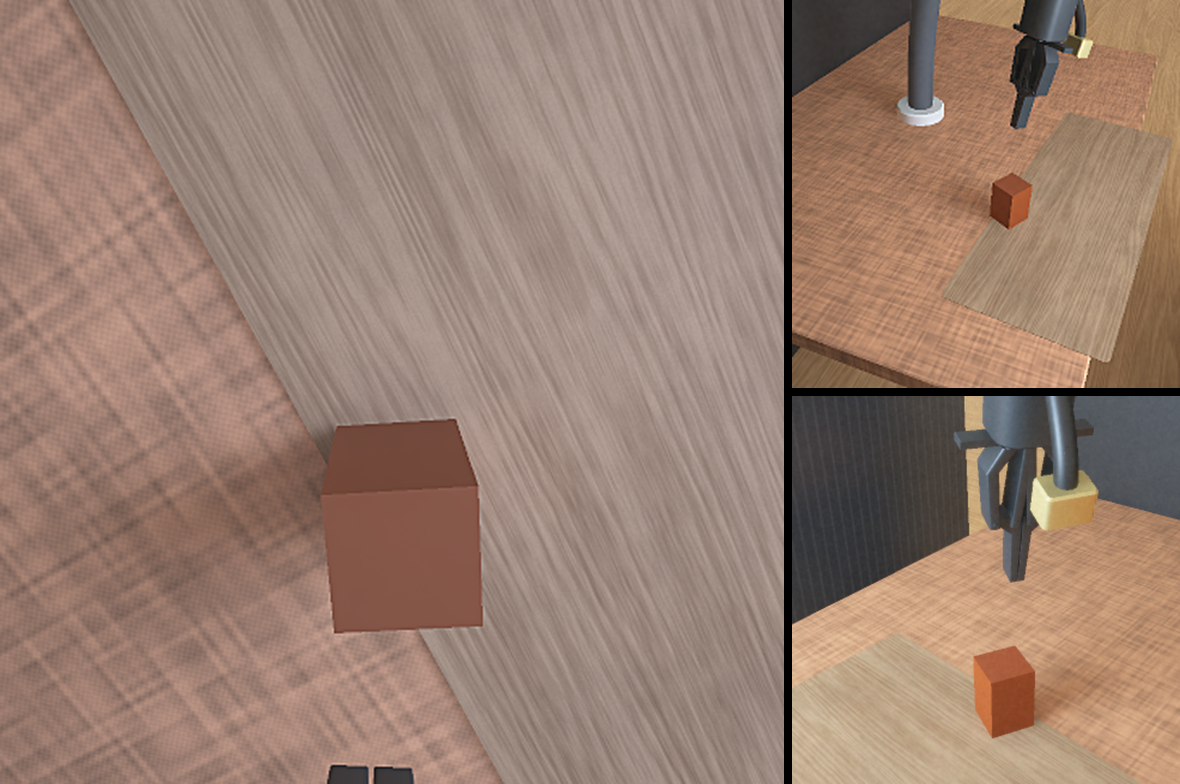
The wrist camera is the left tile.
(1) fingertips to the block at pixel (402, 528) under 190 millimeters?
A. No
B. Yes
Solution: B. Yes
